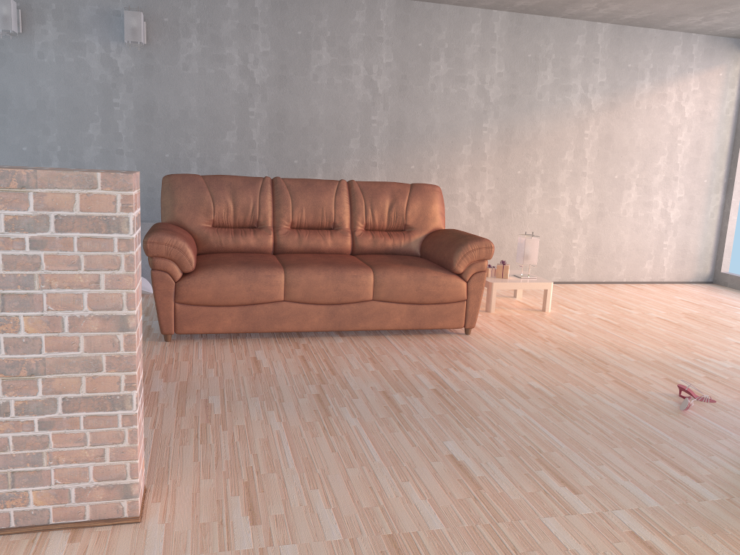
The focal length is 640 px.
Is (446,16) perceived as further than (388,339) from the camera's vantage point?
Yes

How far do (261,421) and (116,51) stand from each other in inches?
141

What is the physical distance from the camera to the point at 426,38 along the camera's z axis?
18.3 ft

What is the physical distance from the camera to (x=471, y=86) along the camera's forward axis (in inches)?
226

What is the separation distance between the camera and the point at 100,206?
1768 mm

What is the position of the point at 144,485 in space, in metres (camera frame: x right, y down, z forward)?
(-0.75, 0.70, 2.14)

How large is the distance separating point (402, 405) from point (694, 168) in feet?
16.4

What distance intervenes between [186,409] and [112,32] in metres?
3.46

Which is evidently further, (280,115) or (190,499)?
(280,115)

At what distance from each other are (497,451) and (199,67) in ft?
13.1

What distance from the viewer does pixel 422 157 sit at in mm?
5761

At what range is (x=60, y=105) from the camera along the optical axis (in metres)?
4.95

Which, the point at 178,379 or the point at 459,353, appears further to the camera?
the point at 459,353

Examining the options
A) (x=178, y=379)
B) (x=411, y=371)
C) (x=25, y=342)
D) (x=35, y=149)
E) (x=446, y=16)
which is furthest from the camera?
(x=446, y=16)

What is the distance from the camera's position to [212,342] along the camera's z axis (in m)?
3.84

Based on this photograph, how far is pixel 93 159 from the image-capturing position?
5.09m

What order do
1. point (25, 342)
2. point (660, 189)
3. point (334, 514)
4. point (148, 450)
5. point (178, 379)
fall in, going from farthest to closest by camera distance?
point (660, 189) → point (178, 379) → point (148, 450) → point (334, 514) → point (25, 342)

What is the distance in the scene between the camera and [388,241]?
462cm

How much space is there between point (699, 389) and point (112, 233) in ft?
10.1

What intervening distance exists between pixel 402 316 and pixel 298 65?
8.19ft

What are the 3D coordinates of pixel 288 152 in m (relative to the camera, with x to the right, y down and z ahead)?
(-0.69, -1.07, 5.46)

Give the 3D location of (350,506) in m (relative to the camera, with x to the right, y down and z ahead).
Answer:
(-0.06, 0.76, 2.11)

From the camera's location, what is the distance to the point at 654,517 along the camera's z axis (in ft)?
7.03
